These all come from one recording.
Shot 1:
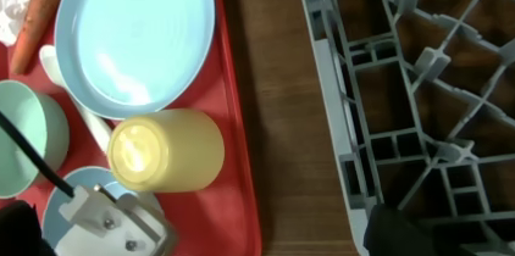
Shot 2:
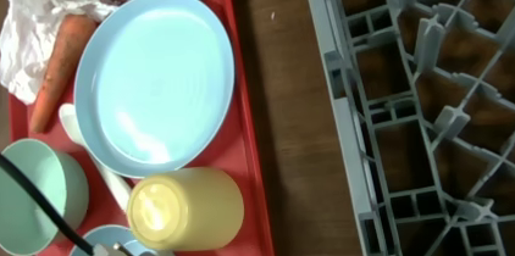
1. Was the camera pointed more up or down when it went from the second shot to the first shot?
Down
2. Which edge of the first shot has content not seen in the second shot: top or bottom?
Bottom
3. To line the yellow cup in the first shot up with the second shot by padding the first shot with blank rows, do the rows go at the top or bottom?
Top
